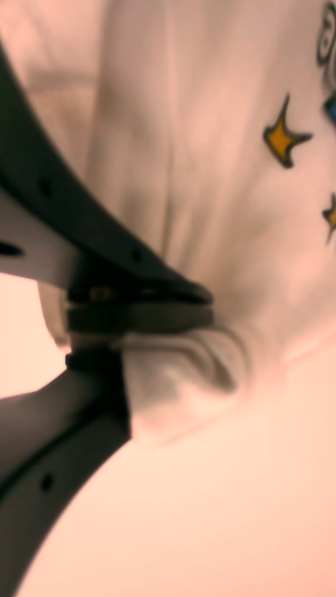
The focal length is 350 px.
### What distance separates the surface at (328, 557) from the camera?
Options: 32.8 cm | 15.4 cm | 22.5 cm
32.8 cm

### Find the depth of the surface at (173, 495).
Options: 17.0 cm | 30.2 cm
30.2 cm

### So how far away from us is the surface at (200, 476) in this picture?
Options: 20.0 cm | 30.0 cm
30.0 cm

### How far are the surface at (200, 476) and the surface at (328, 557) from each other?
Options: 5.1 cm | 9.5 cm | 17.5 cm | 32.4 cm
17.5 cm

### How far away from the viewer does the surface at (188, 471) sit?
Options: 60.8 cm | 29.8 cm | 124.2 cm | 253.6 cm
29.8 cm

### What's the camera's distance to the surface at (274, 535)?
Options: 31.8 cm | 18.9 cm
31.8 cm

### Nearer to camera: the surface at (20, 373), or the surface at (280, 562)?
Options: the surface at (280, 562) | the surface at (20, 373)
the surface at (20, 373)

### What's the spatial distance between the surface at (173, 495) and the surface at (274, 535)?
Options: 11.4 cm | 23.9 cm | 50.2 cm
11.4 cm

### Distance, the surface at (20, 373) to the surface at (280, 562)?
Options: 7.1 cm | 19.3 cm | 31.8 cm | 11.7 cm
31.8 cm

